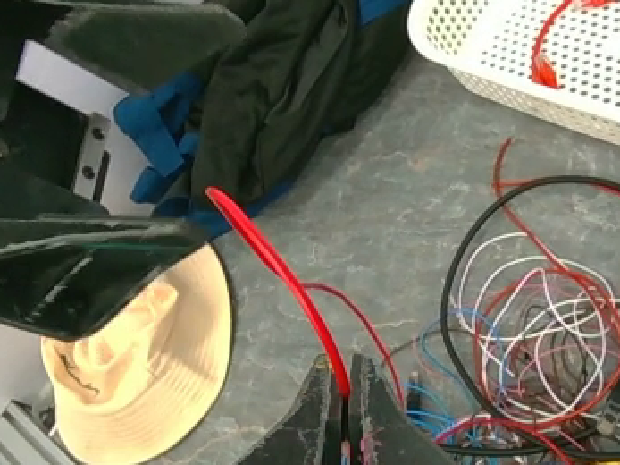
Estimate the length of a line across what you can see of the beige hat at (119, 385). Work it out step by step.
True span ≈ 22.0 cm
Opposite edges: (58, 421), (231, 321)
Span in pixels = sqrt((231 - 58)^2 + (421 - 321)^2) = 200 px
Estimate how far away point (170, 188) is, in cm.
77.2
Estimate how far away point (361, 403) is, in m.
0.111
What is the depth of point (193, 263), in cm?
76.2
